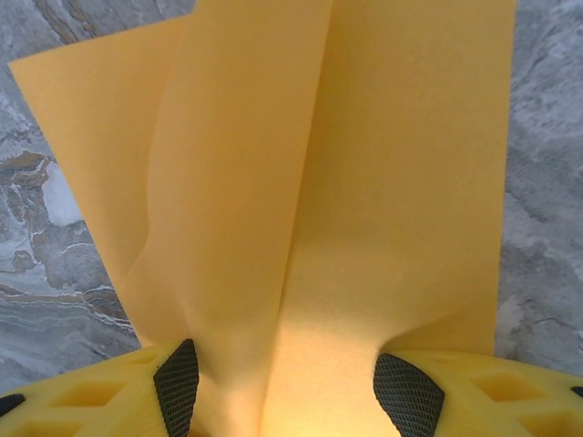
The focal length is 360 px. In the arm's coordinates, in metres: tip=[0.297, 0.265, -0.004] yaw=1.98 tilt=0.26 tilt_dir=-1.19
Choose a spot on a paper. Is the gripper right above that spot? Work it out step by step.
Paper: pixel (286, 177)
Spot straight below the gripper: (296, 353)
Offset right in the picture ≈ 0.000 m
Offset up in the picture ≈ 0.049 m
Picture right, in the arm's axes = (cos(yaw), sin(yaw)) = (cos(1.98), sin(1.98)) = (-0.398, 0.917)
Picture up, in the arm's axes = (-sin(yaw), cos(yaw)) = (-0.917, -0.398)
Move = offset right · picture right + offset up · picture up = 0.000 · (-0.398, 0.917) + 0.049 · (-0.917, -0.398) = (-0.045, -0.020) m
Goal = tip + move = (0.297, 0.265) + (-0.045, -0.020) = (0.252, 0.245) m
Length of the move = √((-0.045)² + (-0.020)²) = 0.049 m
Lined up (within 0.02 m)? 0.049 ≥ 0.02, so no
